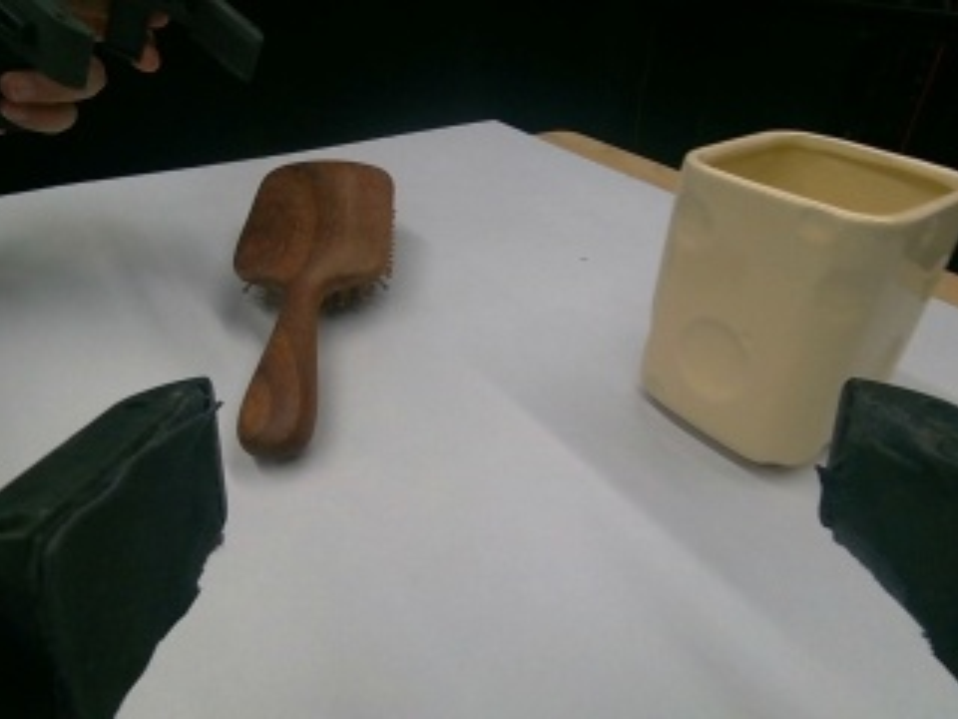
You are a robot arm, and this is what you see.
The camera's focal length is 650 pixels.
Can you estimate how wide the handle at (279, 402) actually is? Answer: 2.5 centimeters
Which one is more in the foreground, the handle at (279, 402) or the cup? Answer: the cup
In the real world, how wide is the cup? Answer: 9.5 centimeters
